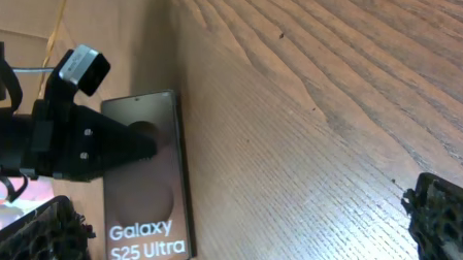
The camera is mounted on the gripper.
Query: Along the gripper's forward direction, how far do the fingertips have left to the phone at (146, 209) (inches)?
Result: ~6.4 inches
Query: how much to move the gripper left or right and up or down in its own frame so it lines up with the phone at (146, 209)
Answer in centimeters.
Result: 7.9 centimeters left / 15.6 centimeters down
